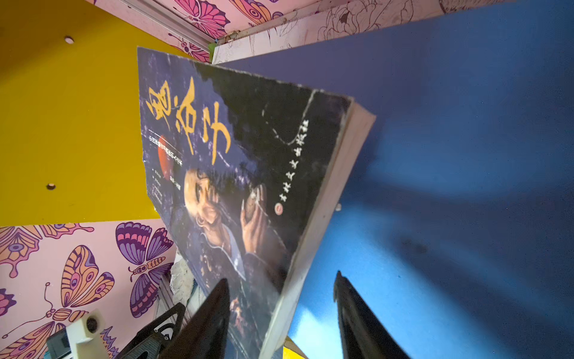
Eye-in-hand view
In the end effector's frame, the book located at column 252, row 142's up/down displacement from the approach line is 2 inches up.
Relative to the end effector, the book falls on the left.
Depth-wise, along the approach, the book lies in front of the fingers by 1 inch.
